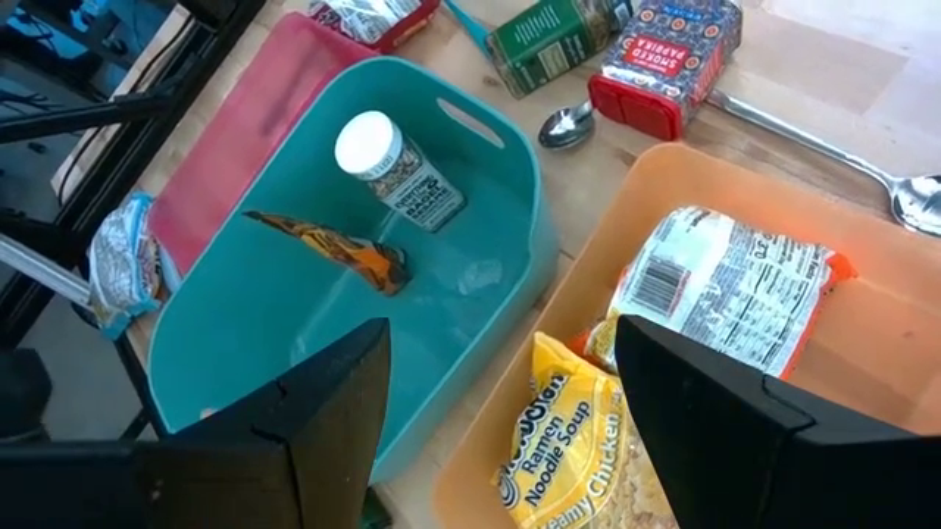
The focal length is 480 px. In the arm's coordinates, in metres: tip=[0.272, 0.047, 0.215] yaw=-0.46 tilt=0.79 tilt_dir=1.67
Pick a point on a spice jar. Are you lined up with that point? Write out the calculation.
Spice jar: at (393, 166)
Going straight down, the gripper lands at: (653, 380)
Offset right in the image ≈ -0.131 m
Offset up in the image ≈ 0.132 m
Image right, in the arm's axes = (cos(yaw), sin(yaw)) = (cos(-0.46), sin(-0.46)) = (0.896, -0.444)
Image up, in the arm's axes = (-sin(yaw), cos(yaw)) = (0.444, 0.896)
Move = offset right · image right + offset up · image up = -0.131 · (0.896, -0.444) + 0.132 · (0.444, 0.896) = (-0.059, 0.176) m
Goal = tip + move = (0.272, 0.047) + (-0.059, 0.176) = (0.213, 0.223) m
Length of the move = √((-0.059)² + 0.176²) = 0.186 m
Lined up (within 0.02 m)? 0.186 ≥ 0.02, so no
